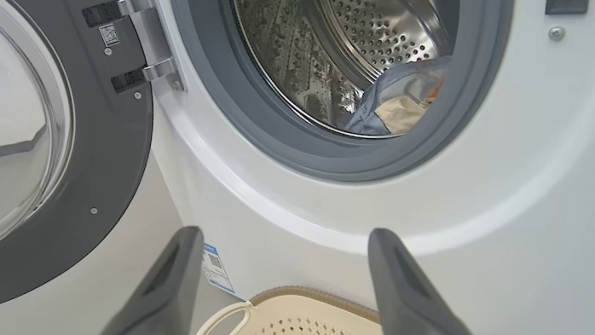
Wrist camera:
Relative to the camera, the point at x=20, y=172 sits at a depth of 43.3 cm.
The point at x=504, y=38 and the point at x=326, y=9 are 53.8 cm apart.
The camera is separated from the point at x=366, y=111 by 53.2 cm.
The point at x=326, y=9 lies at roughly 78.8 cm from the camera.
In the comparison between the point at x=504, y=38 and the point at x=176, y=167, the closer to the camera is the point at x=504, y=38.
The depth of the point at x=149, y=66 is 49.6 cm.
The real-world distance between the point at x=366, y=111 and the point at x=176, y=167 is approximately 28.0 cm.
